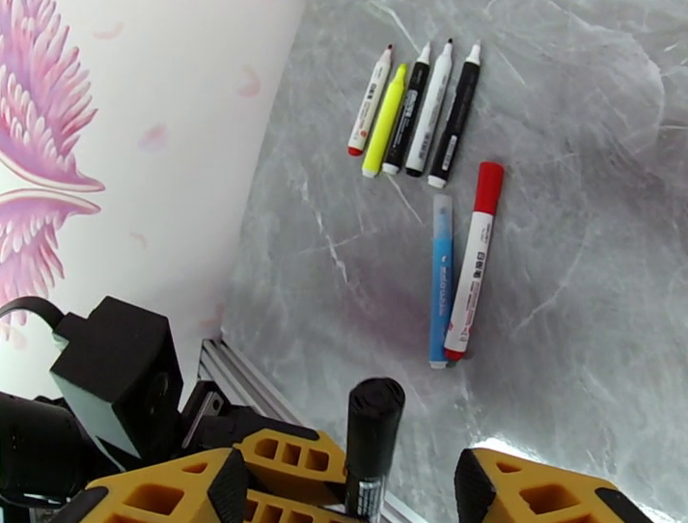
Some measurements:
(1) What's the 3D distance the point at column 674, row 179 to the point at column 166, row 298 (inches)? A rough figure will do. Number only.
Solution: 27
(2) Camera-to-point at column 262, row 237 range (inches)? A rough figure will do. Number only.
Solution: 22
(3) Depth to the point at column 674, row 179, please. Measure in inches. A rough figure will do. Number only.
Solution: 7
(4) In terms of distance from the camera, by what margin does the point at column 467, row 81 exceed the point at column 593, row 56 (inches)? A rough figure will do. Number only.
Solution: 3
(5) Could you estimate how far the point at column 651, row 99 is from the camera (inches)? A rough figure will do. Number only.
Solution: 7
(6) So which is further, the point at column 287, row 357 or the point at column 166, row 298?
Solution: point at column 166, row 298
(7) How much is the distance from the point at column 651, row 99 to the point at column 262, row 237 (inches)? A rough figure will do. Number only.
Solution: 20
